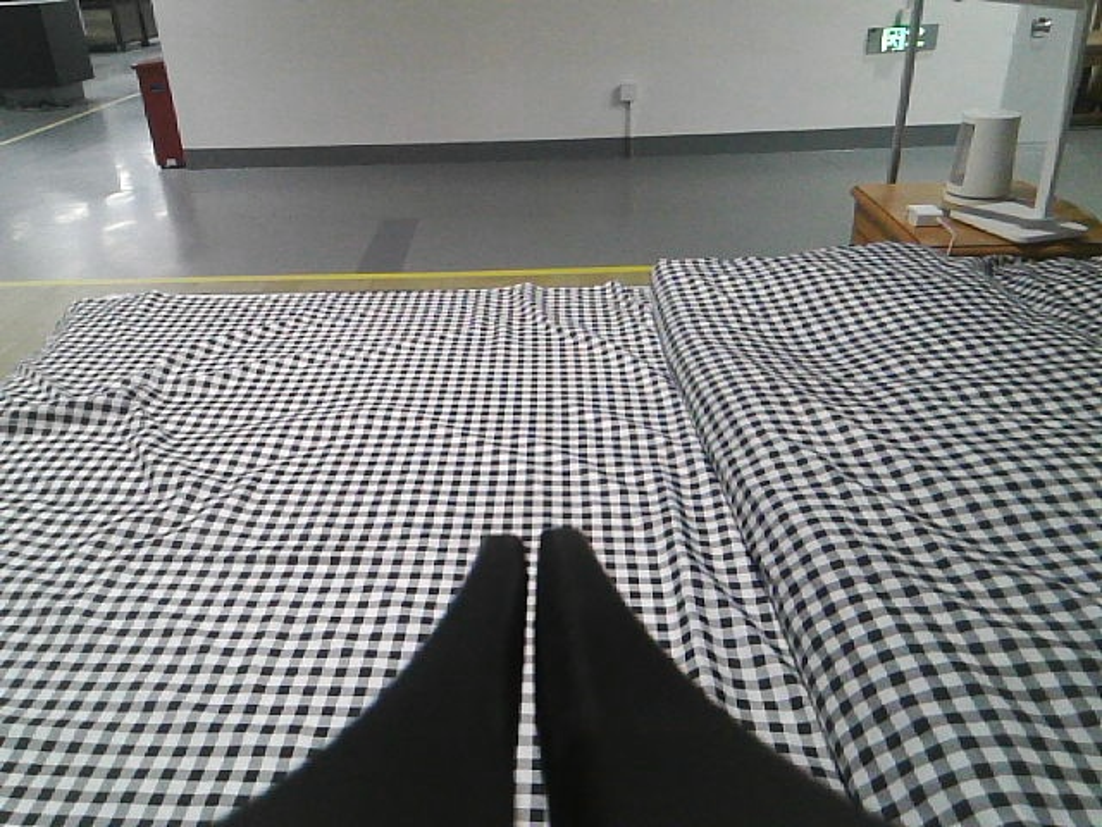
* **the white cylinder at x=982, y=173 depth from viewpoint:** 181 cm
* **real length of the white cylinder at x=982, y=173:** 18 cm
